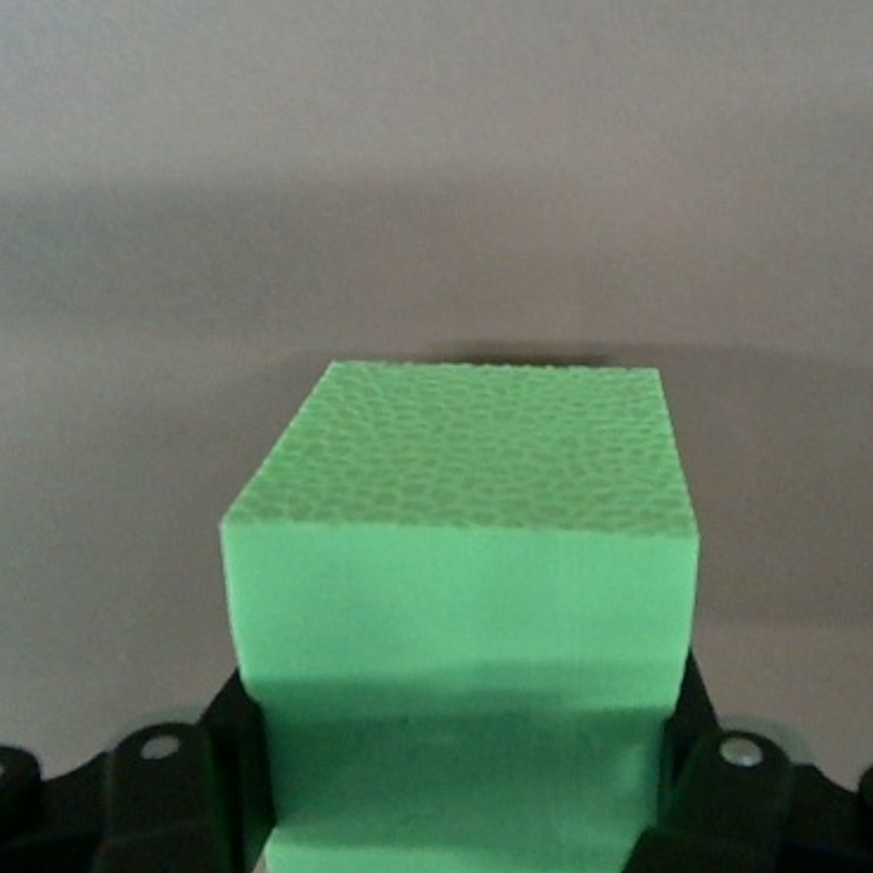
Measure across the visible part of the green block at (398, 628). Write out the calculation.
Real span ≈ 5.9 cm
Endpoints: (231, 625), (689, 635)
Span in the image = √((689 − 231)² + (635 − 625)²) = 458 px
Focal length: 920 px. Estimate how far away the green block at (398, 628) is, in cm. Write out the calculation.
Depth = focal length × real span / span in the image = 920 × 5.9 / 458 = 11.9 cm
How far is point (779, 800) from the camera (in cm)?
10.5
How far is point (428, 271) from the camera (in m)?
0.189
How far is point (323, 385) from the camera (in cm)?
15.7
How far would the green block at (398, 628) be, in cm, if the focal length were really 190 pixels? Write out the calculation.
Depth = focal length × real span / span in the image = 190 × 5.9 / 458 = 2.4 cm
